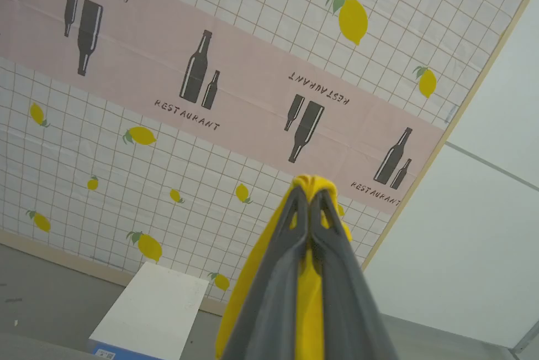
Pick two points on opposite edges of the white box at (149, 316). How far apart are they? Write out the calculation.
Physical size ~ 21.9 cm
Endpoints: (114, 303), (189, 332)
Size in the image = sqrt((189 - 114)**2 + (332 - 303)**2) = 80 px
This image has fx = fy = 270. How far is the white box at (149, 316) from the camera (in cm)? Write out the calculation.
Distance = focal length * physical size / size in the image = 270 * 21.9 / 80 = 73.9 cm
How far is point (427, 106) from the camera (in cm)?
76.4
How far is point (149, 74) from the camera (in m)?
0.69
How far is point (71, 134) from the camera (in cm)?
73.7
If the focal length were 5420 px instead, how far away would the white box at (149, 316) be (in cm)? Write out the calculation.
Distance = focal length * physical size / size in the image = 5420 * 21.9 / 80 = 1483.7 cm
